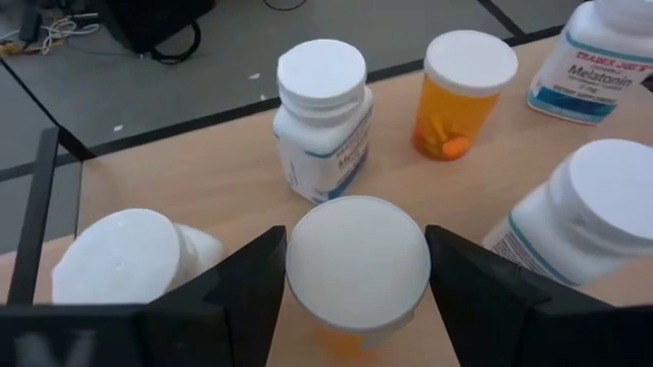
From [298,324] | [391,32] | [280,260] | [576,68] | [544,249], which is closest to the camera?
[280,260]

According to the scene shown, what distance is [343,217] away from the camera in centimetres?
10.9

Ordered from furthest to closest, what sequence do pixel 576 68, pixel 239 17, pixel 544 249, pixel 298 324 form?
pixel 239 17
pixel 576 68
pixel 298 324
pixel 544 249

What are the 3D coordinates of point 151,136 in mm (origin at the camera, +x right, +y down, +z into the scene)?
(-848, -241, 1569)

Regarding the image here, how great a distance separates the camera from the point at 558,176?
116 mm

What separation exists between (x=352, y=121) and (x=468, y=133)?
8.1 cm

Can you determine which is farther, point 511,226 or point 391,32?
point 391,32

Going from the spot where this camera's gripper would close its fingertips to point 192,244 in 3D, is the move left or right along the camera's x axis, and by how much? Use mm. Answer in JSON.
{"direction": "left", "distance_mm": 60}

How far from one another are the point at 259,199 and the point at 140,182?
8.4cm

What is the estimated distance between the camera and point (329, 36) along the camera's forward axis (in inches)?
75.05

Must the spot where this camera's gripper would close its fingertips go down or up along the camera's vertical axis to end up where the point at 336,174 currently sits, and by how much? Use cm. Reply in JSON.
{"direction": "up", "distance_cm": 2.5}

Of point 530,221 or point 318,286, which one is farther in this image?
point 530,221

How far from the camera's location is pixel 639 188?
104 millimetres

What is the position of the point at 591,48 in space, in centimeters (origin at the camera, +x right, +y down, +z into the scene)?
(14.8, -7.8, 18.5)

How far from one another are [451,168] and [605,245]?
11.2cm

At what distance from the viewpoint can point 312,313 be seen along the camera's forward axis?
0.306 ft

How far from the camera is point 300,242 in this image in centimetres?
10.5

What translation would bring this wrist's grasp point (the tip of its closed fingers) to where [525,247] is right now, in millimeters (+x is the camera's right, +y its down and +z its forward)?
(67, 5, 19)

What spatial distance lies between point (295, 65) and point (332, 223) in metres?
0.078

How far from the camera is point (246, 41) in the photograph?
1.920 m

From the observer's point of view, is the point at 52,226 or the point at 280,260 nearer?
the point at 280,260

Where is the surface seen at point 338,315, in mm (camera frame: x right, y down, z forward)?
(3, 36, 92)

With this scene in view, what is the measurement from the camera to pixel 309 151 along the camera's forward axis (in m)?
0.153

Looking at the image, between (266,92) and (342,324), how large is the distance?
1.705 metres

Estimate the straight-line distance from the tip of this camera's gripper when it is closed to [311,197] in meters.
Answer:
0.091

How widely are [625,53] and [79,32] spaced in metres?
2.670

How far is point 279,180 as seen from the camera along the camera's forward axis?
0.214 m
